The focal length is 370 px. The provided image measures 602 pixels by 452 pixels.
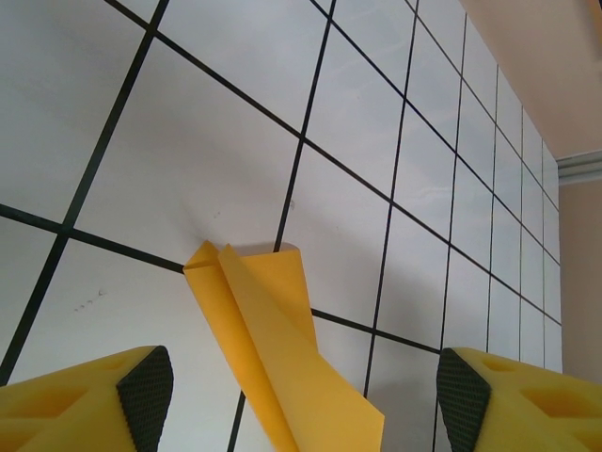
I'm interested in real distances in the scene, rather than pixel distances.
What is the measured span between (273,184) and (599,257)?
691mm

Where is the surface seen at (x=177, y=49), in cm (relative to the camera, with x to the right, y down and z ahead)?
(-5.9, -8.7, 17.9)

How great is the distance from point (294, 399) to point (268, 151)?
0.426 ft

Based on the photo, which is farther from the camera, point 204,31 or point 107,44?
point 204,31

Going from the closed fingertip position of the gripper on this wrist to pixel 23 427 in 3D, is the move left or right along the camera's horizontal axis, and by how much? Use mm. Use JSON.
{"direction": "left", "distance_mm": 45}

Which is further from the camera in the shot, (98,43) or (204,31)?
(204,31)

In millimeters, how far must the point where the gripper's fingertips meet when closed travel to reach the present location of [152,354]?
36

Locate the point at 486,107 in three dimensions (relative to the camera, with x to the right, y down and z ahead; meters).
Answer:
(0.234, -0.150, 0.461)

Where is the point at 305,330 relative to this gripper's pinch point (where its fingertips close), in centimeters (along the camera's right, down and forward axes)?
(0.2, 2.5, 12.1)

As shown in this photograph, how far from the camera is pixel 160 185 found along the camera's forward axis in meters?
0.167

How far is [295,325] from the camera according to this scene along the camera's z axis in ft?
0.689

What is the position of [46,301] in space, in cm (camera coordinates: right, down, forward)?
(-9.2, 2.7, 13.3)

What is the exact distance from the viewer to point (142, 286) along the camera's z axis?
0.515 ft

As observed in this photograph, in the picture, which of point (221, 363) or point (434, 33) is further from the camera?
point (434, 33)

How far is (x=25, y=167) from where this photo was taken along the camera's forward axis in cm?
13.3

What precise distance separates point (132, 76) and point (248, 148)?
0.065 m

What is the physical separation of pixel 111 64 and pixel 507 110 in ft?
1.721

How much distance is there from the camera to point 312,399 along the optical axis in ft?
0.530

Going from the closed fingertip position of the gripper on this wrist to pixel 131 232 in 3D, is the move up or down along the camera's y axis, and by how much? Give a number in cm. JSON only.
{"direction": "up", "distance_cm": 3.3}

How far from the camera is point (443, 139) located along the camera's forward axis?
36.7 cm

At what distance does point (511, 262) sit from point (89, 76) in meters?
0.482

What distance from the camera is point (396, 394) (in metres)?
0.271

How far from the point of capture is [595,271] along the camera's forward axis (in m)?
0.635

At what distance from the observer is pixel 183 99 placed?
0.179 meters

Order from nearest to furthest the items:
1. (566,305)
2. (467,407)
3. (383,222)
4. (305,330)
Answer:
1. (467,407)
2. (305,330)
3. (383,222)
4. (566,305)

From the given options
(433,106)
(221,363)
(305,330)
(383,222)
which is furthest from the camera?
(433,106)

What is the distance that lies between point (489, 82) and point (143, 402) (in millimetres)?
538
